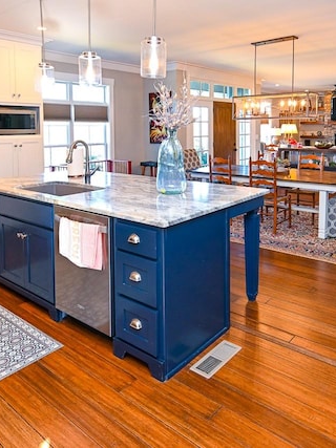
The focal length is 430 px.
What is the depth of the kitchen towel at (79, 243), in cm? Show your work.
Edge pixels: (82, 222), (82, 267)
Actual size ~ 27.5 cm
Apparent size = 267 - 222 = 45 px
Depth = focal length * actual size / apparent size = 430 * 27.5 / 45 = 262.8 cm
